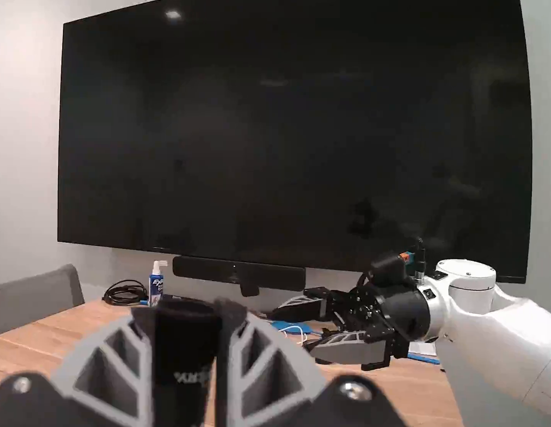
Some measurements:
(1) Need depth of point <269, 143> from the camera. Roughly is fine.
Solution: The distance from the camera to point <269, 143> is 123 centimetres.
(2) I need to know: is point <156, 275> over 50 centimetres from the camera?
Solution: Yes.
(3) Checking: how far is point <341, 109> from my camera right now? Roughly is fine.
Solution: The camera is separated from point <341, 109> by 118 centimetres.
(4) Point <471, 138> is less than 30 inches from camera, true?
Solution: No.
